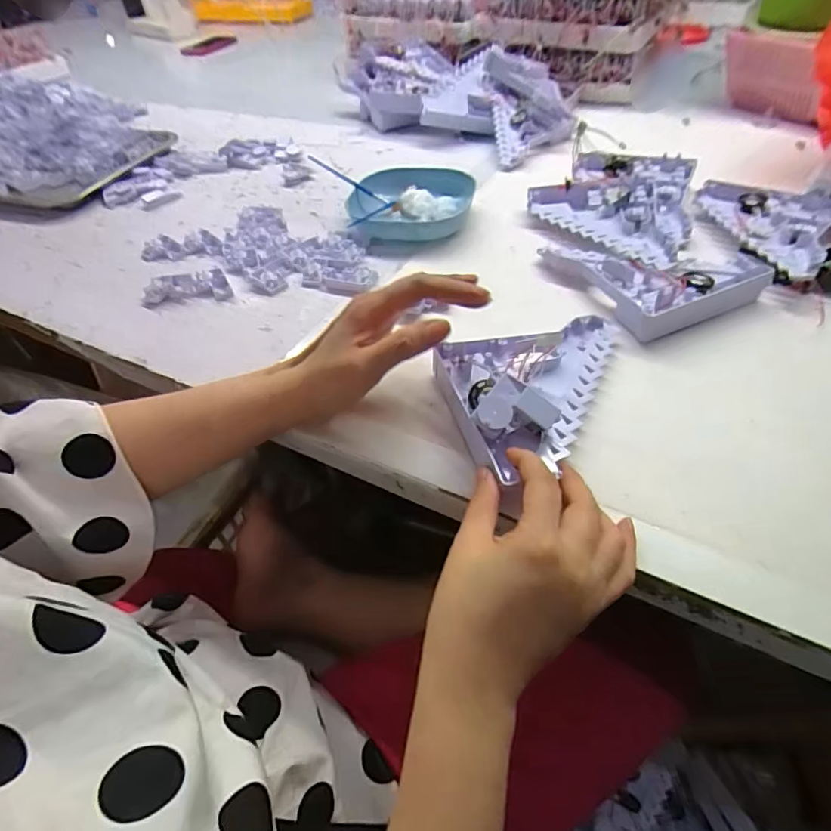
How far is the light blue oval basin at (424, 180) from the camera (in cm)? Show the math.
Endpoints: (345, 203), (472, 203)
Physical size ≈ 14.8 cm
Size in the image = 472 - 345 = 127 px
Focal length ≈ 490 px
Depth = focal length × physical size / size in the image = 490 × 14.8 / 127 = 57.1 cm
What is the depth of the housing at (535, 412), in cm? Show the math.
Endpoints: (432, 356), (613, 356)
Physical size ≈ 12.8 cm
Size in the image = 613 - 432 = 181 px
Depth = focal length × physical size / size in the image = 490 × 12.8 / 181 = 34.7 cm
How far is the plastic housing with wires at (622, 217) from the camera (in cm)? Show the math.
Endpoints: (526, 209), (688, 209)
Physical size ≈ 17.7 cm
Size in the image = 688 - 526 = 162 px
Depth = focal length × physical size / size in the image = 490 × 17.7 / 162 = 53.5 cm
